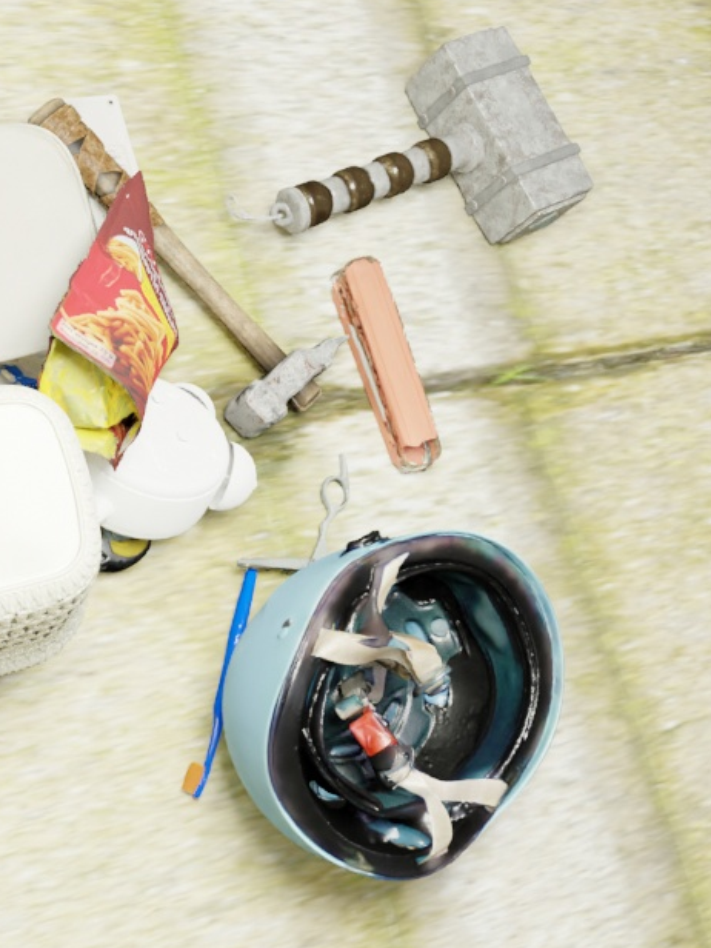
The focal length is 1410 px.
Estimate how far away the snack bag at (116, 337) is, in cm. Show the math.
Endpoints: (141, 174), (48, 396)
Real size ≈ 17.0 cm
Apparent size = √((141 - 48)² + (396 - 174)²) = 241 px
Distance = focal length · real size / apparent size = 1410 · 17.0 / 241 = 99.5 cm
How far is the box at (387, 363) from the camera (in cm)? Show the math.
Endpoints: (351, 260), (425, 469)
Real size ≈ 18.4 cm
Apparent size = √((425 - 351)² + (469 - 260)²) = 222 px
Distance = focal length · real size / apparent size = 1410 · 18.4 / 222 = 116.9 cm
